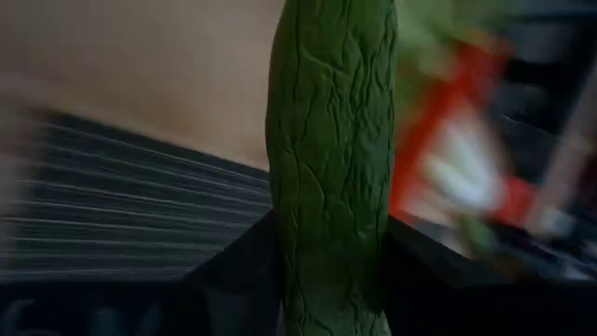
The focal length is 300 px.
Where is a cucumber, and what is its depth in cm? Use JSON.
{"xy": [333, 168], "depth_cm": 7.4}
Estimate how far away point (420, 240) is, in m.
0.078
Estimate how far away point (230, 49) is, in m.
0.138
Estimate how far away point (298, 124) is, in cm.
7.3
